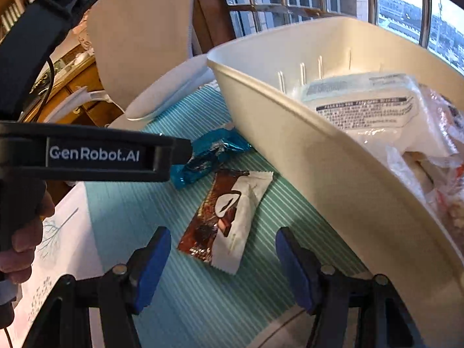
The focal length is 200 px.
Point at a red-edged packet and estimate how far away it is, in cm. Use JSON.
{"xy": [216, 234], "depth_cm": 14.0}
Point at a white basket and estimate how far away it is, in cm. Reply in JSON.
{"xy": [377, 224], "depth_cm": 7.4}
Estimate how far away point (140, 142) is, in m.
0.08
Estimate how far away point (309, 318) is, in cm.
10.1
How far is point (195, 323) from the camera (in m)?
0.12
